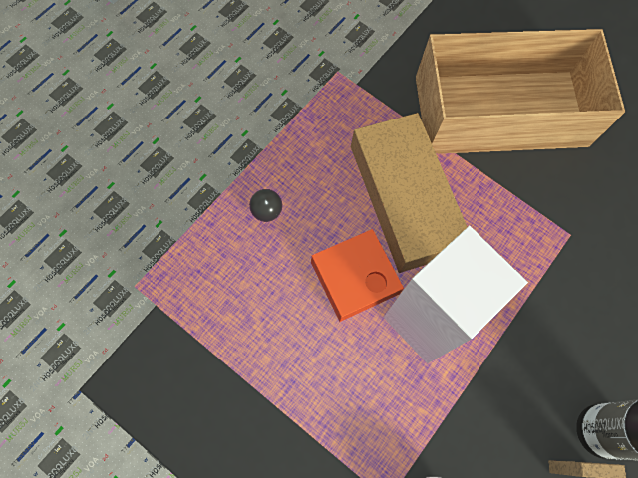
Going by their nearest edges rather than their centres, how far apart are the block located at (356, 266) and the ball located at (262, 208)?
2.6 inches
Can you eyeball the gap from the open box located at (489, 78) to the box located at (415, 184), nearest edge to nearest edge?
0.3 inches
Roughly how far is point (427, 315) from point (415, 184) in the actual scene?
7.7 inches
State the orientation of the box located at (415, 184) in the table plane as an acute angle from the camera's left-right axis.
72 deg
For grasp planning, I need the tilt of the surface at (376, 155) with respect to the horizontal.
0 deg
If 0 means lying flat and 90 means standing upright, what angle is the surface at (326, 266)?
0 deg
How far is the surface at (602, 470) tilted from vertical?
89 deg
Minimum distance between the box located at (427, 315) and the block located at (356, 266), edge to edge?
0.3 inches
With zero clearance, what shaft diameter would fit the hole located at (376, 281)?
1.0 inches
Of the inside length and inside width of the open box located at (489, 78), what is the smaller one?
4.4 inches
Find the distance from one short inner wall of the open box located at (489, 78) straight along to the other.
8.4 inches
